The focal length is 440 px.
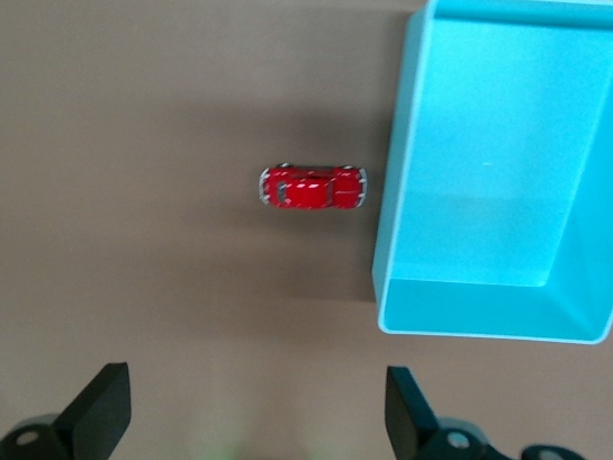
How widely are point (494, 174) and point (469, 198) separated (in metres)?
0.037

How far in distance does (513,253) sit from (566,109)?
0.568ft

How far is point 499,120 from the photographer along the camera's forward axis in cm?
47.5

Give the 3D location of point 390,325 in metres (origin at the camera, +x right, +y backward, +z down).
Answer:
(0.088, -0.462, 0.100)

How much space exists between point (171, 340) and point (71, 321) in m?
0.131

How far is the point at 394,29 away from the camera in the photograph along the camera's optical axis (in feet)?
1.434

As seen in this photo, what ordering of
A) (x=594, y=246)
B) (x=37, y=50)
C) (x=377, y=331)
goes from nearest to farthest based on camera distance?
(x=37, y=50) < (x=594, y=246) < (x=377, y=331)

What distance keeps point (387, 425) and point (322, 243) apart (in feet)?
1.248

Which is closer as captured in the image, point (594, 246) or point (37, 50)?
point (37, 50)

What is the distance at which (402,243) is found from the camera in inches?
20.79

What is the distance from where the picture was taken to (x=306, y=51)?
44.2 centimetres

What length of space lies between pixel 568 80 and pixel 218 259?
0.434 m

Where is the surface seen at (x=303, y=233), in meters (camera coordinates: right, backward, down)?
(-0.005, -0.519, 0.004)

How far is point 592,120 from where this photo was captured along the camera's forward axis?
0.478m

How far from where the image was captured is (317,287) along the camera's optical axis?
546mm

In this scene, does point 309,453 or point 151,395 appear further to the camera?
point 309,453

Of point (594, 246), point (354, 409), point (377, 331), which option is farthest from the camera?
point (354, 409)

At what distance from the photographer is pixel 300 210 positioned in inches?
20.02

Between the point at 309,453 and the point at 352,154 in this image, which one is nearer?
the point at 352,154

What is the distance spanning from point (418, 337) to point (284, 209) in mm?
250

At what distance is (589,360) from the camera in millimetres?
600

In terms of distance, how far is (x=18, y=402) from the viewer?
23.75 inches

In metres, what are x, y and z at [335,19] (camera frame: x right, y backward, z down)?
(0.029, -0.431, -0.211)
